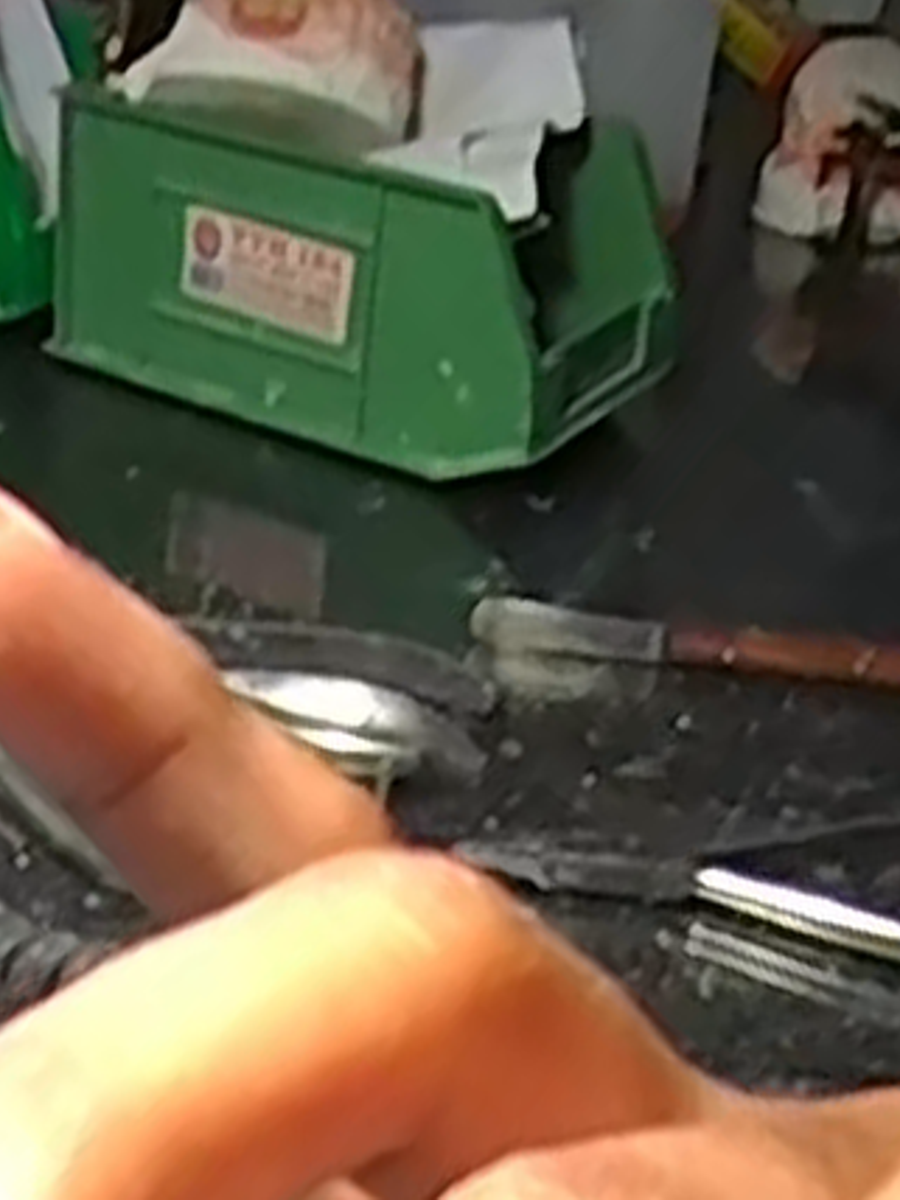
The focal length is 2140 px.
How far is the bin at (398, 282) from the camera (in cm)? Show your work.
Edge pixels: (54, 267), (675, 310)
Real size ≈ 18.9 cm
Size in pixels = √((675 - 54)² + (310 - 267)²) = 622 px
Distance from the camera = focal length × real size / size in pixels = 2140 × 18.9 / 622 = 65.0 cm
